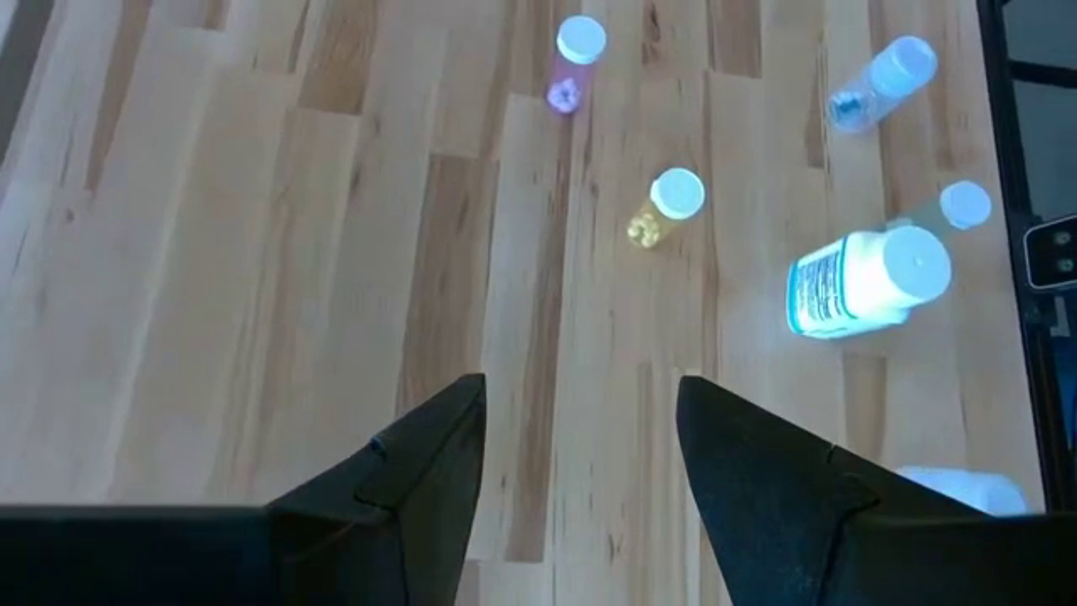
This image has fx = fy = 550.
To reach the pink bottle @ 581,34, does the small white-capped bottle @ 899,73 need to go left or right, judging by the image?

left

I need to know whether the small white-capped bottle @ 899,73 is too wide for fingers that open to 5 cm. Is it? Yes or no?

no

